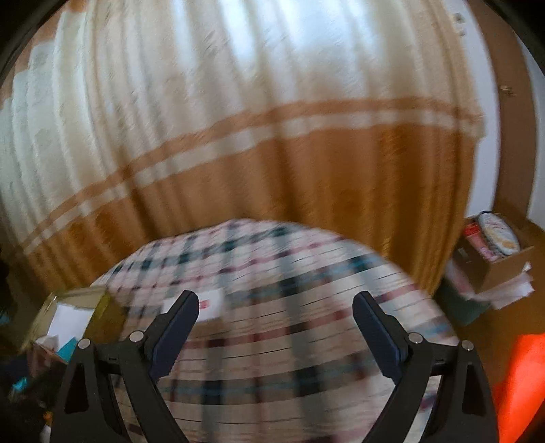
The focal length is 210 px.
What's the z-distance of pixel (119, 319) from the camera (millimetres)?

211 millimetres

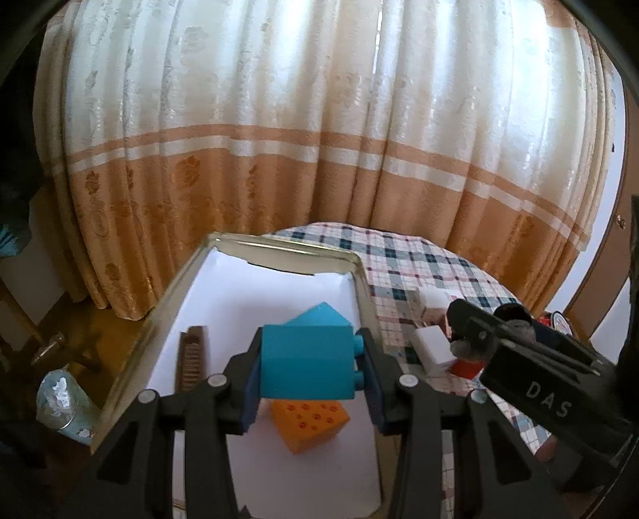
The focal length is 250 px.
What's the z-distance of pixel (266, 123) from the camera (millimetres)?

460 millimetres

